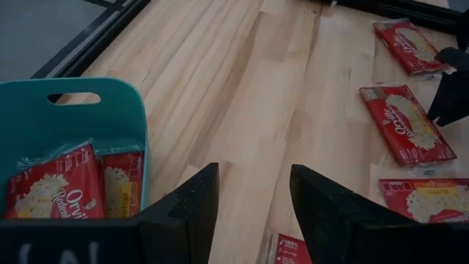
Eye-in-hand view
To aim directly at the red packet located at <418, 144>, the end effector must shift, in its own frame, down.
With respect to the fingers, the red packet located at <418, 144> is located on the right.
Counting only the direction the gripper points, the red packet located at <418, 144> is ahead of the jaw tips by 10.5 in.
